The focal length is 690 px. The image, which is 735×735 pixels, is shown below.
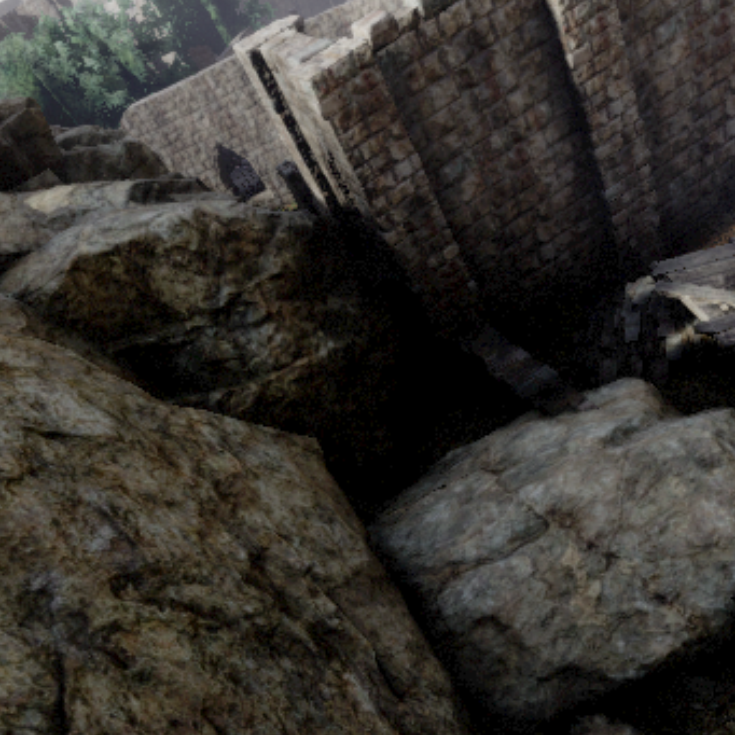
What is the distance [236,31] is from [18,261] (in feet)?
167

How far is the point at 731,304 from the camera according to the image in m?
13.0

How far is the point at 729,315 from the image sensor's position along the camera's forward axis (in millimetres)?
12815

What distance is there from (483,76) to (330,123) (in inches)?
133

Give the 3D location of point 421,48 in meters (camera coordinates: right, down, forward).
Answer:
(1.16, -5.80, 14.19)

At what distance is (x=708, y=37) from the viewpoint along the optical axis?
52.5ft

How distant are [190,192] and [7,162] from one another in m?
4.58

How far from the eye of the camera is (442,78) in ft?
47.6

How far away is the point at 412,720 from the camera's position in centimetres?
782

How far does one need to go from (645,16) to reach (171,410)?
12.7 m

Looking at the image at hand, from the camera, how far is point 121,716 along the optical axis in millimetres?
6142

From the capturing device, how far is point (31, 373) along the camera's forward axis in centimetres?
988

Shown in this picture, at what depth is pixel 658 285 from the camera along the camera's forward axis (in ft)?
44.7

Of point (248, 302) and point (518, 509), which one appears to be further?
point (248, 302)

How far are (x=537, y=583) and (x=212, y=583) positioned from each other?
4.56 metres

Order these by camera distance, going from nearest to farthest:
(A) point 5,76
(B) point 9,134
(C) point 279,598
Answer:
(C) point 279,598
(B) point 9,134
(A) point 5,76

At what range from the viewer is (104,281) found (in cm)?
1294

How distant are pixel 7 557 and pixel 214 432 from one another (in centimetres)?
398

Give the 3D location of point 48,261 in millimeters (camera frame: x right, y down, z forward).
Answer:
(-5258, -1607, 13429)

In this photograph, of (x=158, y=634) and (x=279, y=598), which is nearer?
(x=158, y=634)

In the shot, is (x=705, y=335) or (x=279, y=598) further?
(x=705, y=335)

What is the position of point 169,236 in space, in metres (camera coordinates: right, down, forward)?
(-3.32, -2.14, 13.54)

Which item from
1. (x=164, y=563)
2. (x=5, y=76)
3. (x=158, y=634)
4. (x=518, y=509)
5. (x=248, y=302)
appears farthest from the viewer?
(x=5, y=76)
